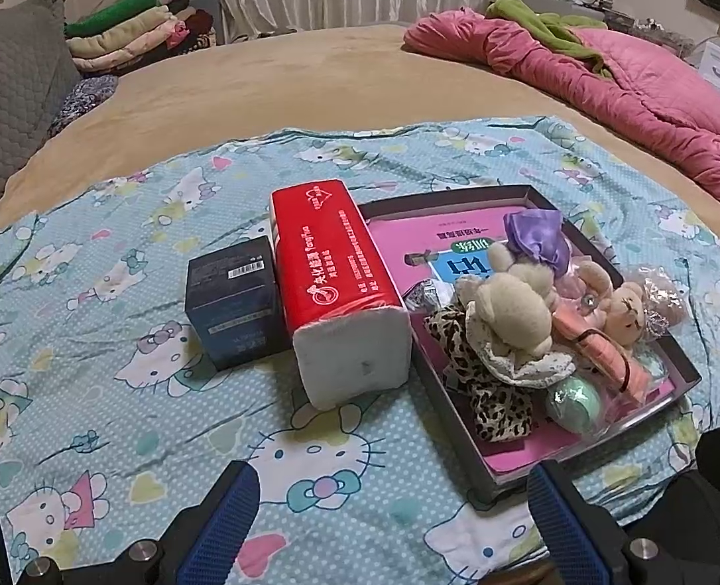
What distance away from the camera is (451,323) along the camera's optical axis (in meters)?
0.257

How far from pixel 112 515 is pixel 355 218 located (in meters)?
0.294

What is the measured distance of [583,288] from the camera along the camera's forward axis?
28.1cm

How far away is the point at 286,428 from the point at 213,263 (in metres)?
0.149

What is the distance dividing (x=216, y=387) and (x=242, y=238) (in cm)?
19.8

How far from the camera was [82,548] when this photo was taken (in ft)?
0.666

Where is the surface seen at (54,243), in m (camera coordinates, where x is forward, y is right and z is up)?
(0.485, -0.459, 0.095)

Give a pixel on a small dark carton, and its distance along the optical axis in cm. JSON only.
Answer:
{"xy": [233, 304], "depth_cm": 29.7}

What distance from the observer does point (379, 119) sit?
0.683 metres

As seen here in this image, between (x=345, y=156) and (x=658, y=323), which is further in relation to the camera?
(x=345, y=156)

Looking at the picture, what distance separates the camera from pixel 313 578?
202 millimetres

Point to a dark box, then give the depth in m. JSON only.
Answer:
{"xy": [687, 372], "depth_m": 0.267}

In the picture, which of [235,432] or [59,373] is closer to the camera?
[235,432]

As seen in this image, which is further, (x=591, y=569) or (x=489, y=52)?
(x=489, y=52)

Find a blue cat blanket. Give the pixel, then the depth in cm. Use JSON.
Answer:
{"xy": [69, 384], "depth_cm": 30.9}

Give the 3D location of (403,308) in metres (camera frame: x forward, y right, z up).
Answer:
(0.250, 0.027, -0.010)

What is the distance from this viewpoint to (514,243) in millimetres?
255

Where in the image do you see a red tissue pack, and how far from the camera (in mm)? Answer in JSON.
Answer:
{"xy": [335, 284], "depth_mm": 260}

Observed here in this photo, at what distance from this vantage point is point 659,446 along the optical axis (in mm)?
247

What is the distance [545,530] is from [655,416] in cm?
26.7

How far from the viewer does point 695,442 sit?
0.247m
